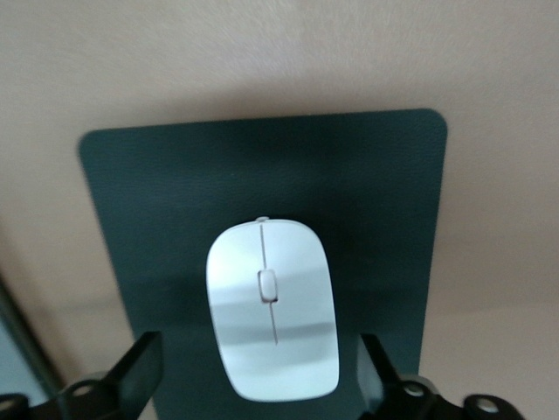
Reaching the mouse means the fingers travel 0.5 centimeters right, 2.2 centimeters up and 0.1 centimeters back.
